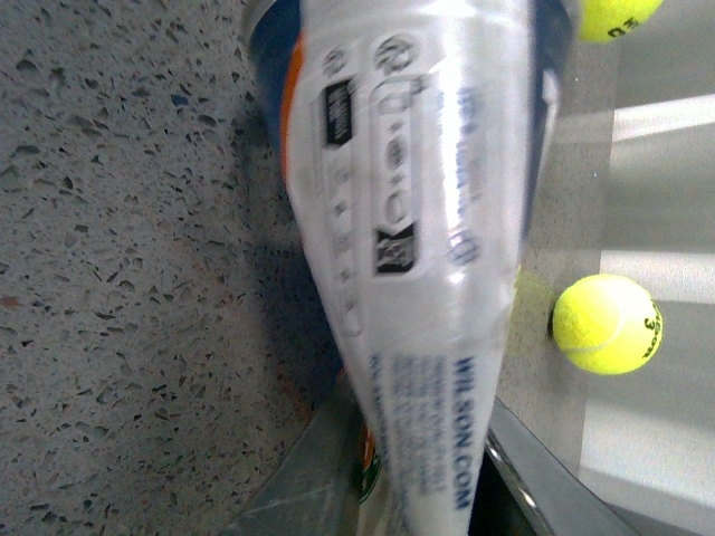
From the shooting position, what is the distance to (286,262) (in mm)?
131

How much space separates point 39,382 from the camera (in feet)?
0.283

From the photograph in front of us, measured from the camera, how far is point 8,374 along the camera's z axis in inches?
3.25

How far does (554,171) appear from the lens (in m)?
0.306

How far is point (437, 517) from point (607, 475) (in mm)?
429

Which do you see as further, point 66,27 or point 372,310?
point 66,27

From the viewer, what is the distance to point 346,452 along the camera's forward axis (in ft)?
0.233

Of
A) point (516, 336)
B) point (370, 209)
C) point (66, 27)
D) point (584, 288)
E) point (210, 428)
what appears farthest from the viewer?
point (584, 288)

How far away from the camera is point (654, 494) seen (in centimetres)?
37.8

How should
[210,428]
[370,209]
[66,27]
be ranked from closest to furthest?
1. [370,209]
2. [66,27]
3. [210,428]

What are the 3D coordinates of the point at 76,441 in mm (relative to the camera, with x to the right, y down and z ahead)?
(-59, 35, 92)

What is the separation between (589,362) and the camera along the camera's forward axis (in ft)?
0.956

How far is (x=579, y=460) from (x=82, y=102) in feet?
1.514

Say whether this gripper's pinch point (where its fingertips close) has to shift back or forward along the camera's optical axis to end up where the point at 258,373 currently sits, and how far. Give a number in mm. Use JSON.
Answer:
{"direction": "forward", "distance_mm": 25}

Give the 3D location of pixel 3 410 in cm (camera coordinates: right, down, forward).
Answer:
(-6.6, 2.6, 8.2)

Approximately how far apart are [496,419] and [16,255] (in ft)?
0.304

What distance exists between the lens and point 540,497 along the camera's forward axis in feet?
0.199

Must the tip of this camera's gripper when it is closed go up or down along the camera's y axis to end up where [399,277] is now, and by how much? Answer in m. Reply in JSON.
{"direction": "up", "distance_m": 0.022}

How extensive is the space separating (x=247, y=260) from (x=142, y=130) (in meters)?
0.041

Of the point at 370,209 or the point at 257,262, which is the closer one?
the point at 370,209

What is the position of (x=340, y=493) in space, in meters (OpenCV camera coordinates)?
(-0.003, 0.032, 0.064)

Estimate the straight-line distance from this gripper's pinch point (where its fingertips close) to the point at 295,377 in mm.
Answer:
46

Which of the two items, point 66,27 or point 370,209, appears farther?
point 66,27

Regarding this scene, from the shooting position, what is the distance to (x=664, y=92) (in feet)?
1.383

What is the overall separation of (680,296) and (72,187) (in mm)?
440

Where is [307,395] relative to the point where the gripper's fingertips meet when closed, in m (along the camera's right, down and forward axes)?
(-0.024, 0.016, 0.040)
